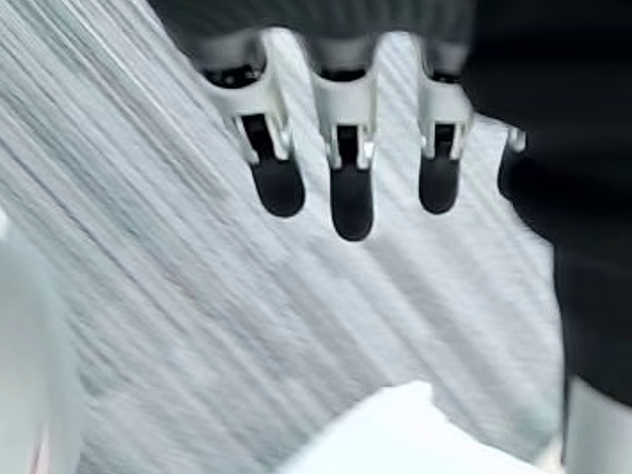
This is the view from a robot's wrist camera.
1. how far away is the surface at <87, 103> from the camera in this shot
approximately 61.5 centimeters
2. Based on this photo, what's the distance between the surface at <41, 16> and the surface at <370, 467>?
approximately 54.5 centimeters
3. Quick sanity check: the surface at <370, 467> more than 30 centimeters out from the camera?
yep
4. Checking: how far is the surface at <87, 103> from the surface at <267, 134>?
approximately 50.8 centimeters
5. quick q: the surface at <308, 279> farther from cam than the surface at <153, 444>?
yep
